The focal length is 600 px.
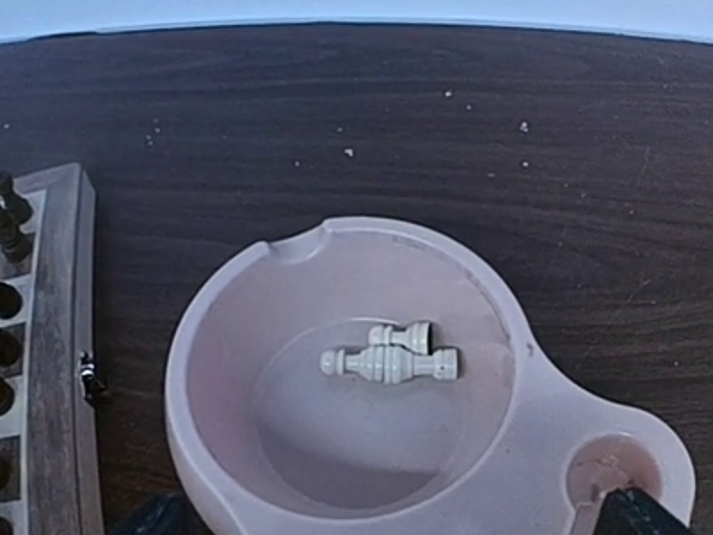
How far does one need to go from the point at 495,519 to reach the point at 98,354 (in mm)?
206

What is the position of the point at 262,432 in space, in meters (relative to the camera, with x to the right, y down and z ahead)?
(-0.040, 0.070, 0.248)

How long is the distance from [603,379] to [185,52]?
1.278 ft

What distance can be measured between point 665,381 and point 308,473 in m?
0.165

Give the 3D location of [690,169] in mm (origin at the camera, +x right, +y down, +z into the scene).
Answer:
(209, -58, 334)

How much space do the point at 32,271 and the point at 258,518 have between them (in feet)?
0.623

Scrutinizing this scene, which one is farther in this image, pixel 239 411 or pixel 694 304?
pixel 694 304

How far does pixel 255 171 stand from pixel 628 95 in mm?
263

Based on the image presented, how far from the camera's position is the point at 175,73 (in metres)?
0.433

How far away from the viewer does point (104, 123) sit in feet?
1.321

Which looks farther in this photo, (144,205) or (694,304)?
(144,205)

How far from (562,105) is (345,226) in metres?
0.207

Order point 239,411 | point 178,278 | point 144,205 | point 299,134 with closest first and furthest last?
1. point 239,411
2. point 178,278
3. point 144,205
4. point 299,134

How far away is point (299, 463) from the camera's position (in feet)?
0.786

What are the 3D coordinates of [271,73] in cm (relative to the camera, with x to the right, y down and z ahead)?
(-6.4, -14.1, 42.3)

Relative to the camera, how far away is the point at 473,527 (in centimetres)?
17.5

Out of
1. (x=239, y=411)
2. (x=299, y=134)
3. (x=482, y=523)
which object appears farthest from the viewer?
(x=299, y=134)

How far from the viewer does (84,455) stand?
234 mm

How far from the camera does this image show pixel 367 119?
0.380 m

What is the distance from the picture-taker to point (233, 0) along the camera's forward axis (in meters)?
0.491

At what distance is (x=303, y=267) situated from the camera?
0.261m

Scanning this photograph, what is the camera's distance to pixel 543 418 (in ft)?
0.640
